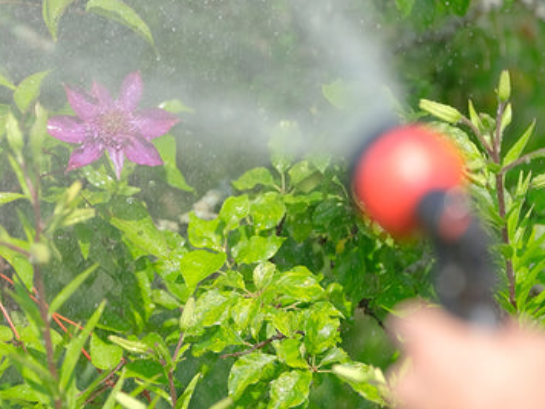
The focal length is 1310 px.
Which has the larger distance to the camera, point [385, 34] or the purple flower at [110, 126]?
point [385, 34]
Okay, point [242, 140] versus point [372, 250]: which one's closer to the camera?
point [372, 250]
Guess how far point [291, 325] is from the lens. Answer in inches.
38.4
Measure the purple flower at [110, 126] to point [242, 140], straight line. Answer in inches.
13.0
